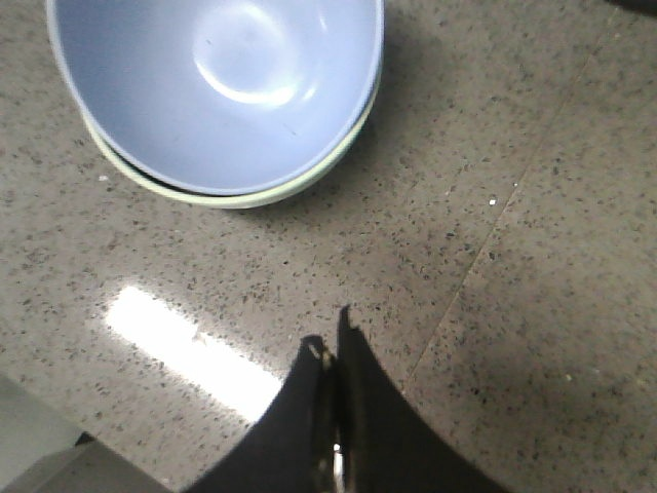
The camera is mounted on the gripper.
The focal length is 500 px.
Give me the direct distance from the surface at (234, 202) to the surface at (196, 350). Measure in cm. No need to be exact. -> It's about 9 cm.
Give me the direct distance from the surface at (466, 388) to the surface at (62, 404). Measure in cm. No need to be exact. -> It's about 20 cm.
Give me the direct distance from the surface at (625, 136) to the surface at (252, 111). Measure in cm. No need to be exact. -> It's about 19 cm.
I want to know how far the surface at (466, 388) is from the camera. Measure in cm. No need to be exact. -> The camera is 24 cm from the surface at (466, 388).
